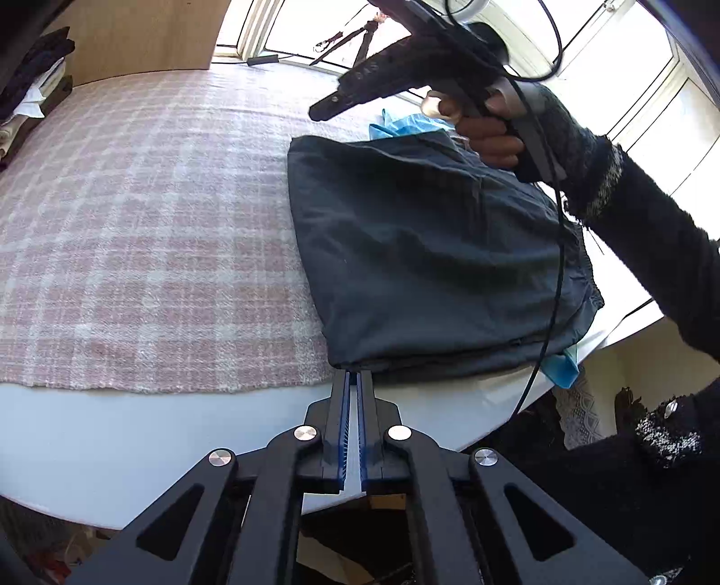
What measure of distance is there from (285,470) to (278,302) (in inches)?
5.02

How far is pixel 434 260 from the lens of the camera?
0.698 feet

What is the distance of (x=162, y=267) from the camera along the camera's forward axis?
14.7 cm

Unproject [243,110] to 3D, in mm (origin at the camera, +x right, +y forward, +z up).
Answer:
(-147, 277, 257)

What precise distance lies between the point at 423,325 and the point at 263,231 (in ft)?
0.445

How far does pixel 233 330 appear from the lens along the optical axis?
152 mm

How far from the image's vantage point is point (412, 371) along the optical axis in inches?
7.26

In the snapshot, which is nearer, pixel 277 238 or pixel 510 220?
pixel 277 238

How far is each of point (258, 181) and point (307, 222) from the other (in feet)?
0.255

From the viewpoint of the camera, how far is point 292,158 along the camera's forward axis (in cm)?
22.2

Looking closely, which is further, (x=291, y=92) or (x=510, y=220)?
(x=291, y=92)

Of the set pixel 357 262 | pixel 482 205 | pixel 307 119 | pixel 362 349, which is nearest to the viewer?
pixel 362 349

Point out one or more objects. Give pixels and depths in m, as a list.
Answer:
- plaid blanket (157,224): 0.158 m
- dark grey garment (428,251): 0.211 m

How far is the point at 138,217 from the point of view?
0.153m

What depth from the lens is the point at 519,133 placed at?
0.147m

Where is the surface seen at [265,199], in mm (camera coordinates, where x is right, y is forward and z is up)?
(-75, 212, 88)

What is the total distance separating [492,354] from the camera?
21.3 cm

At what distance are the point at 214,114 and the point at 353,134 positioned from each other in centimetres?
19.8
